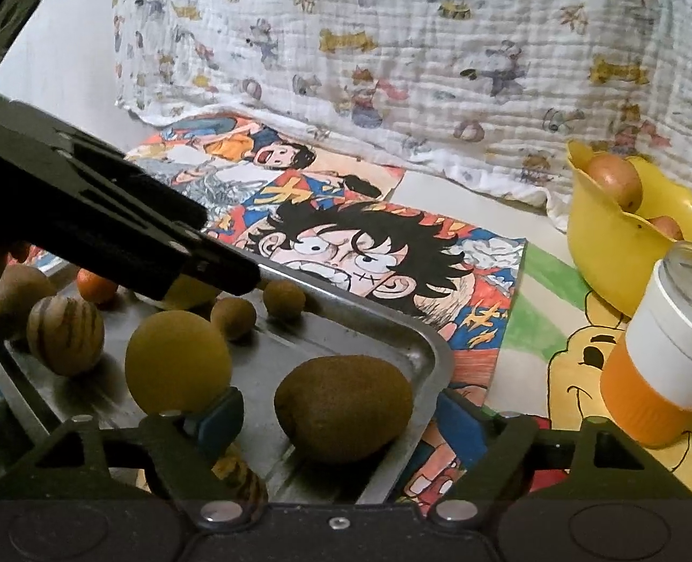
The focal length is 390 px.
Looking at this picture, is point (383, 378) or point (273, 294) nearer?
point (383, 378)

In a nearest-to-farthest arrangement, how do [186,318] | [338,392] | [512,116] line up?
[338,392] → [186,318] → [512,116]

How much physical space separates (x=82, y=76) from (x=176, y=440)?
43.20 inches

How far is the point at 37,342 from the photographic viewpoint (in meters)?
0.176

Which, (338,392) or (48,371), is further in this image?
(48,371)

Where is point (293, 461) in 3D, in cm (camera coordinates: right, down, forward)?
(-2.5, 8.6, 17.7)

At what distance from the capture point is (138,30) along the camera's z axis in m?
0.571

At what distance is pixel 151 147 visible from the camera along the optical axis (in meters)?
0.501

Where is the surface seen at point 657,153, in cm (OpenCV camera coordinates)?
(34.0, -14.4, 32.5)

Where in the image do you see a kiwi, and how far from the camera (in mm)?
(344,413), 160 mm

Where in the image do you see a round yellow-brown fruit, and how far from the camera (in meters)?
(176, 360), 0.173 meters

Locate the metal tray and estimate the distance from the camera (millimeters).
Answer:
(422, 353), 239 millimeters

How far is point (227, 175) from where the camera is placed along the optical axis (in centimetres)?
44.9

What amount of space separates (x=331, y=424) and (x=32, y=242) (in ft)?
0.429

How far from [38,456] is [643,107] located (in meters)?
0.505

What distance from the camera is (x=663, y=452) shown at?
181 millimetres

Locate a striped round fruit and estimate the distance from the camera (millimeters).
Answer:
[65, 338], 182 millimeters

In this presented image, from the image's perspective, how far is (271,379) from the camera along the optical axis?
220 mm

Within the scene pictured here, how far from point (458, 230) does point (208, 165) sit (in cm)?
30.8

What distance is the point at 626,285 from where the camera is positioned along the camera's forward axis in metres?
0.256

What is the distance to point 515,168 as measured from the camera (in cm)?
42.6
